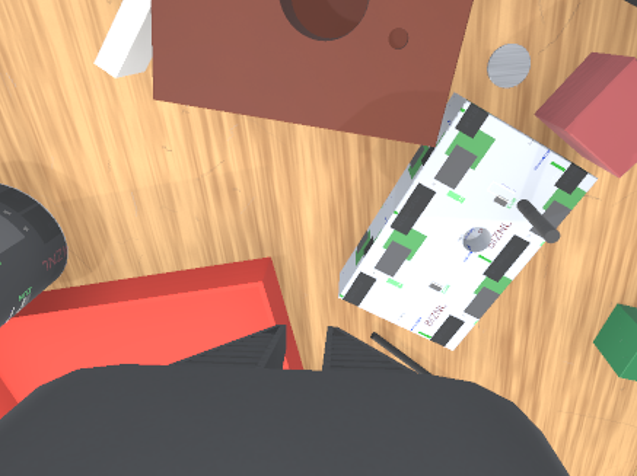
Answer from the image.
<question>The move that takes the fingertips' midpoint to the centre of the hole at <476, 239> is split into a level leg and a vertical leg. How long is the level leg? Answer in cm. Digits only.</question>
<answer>8.2</answer>
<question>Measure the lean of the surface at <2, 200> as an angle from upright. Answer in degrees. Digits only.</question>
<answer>0</answer>
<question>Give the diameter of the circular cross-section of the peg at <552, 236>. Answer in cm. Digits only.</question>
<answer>0.7</answer>
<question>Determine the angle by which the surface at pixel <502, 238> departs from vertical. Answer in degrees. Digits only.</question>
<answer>90</answer>
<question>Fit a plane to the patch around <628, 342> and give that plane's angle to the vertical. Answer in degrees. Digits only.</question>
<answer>0</answer>
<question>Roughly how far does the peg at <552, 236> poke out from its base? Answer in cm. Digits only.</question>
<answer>3.6</answer>
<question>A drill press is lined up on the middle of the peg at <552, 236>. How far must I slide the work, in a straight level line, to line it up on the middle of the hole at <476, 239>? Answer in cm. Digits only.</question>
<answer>2.9</answer>
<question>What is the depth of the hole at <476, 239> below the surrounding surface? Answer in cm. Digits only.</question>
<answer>1.5</answer>
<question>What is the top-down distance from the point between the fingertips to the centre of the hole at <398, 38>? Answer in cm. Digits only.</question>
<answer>9.3</answer>
